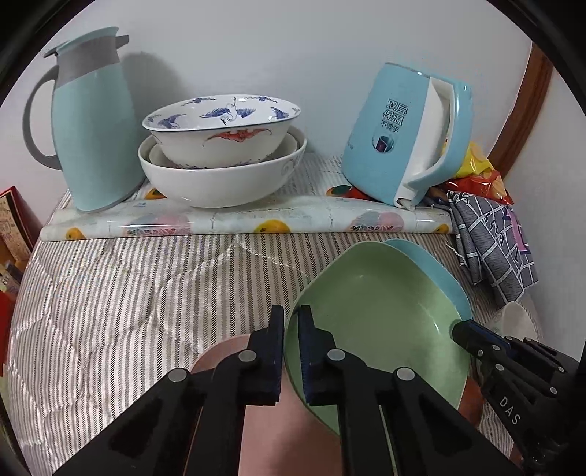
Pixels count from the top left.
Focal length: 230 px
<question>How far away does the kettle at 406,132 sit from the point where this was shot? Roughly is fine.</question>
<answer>21 cm</answer>
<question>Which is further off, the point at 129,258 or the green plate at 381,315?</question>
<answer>the point at 129,258</answer>
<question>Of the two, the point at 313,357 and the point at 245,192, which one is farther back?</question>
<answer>the point at 245,192</answer>
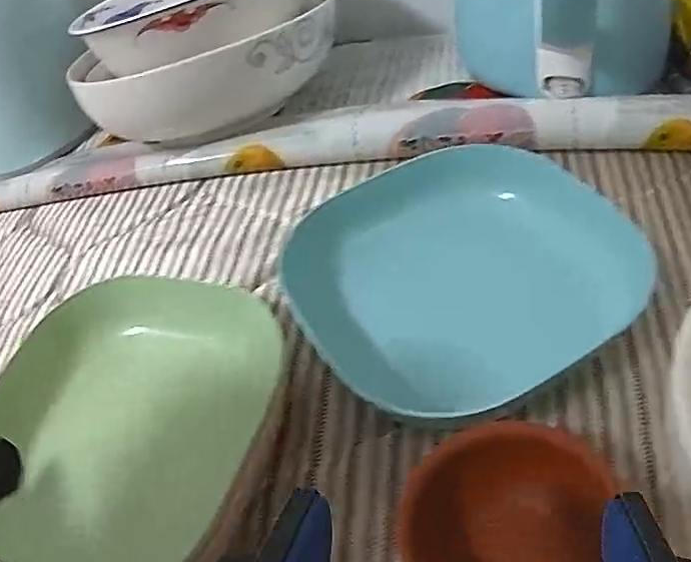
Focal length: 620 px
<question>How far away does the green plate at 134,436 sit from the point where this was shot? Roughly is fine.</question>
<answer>25 cm</answer>
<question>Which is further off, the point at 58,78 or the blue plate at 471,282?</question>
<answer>the point at 58,78</answer>
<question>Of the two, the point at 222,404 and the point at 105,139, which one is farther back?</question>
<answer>the point at 105,139</answer>
